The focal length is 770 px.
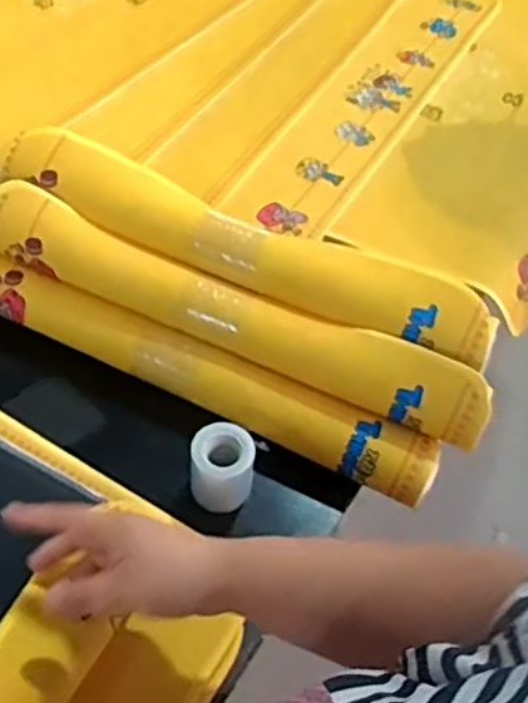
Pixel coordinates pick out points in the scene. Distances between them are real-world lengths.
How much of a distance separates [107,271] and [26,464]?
0.19m

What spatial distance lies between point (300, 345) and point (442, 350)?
4.97 inches

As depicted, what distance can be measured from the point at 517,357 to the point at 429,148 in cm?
92.4

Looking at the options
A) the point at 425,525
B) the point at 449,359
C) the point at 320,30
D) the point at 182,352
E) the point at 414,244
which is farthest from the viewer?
the point at 425,525

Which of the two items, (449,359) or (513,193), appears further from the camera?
(513,193)

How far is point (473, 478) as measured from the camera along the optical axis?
1753mm

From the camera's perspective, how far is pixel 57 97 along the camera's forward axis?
1.06 metres

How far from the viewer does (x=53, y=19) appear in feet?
3.80

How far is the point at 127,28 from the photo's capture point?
46.03 inches

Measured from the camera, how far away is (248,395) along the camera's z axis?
0.72 m

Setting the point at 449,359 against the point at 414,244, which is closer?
the point at 449,359

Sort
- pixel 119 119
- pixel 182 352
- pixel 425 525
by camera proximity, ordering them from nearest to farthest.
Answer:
pixel 182 352
pixel 119 119
pixel 425 525

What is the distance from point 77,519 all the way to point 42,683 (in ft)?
0.39

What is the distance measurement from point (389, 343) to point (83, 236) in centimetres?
30.6

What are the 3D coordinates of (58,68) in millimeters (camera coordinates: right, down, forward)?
(-289, -398, 1085)

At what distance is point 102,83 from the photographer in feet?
3.49

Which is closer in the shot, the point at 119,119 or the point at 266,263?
the point at 266,263

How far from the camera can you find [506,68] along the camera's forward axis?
122.9 centimetres

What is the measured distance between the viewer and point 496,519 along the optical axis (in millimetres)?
1755

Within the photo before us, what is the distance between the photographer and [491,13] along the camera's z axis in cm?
134.2

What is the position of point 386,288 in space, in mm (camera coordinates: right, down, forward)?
(109, -56, 684)

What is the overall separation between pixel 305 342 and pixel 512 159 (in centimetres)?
56.7

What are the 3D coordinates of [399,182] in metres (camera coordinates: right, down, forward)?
(0.183, -0.229, 1.045)
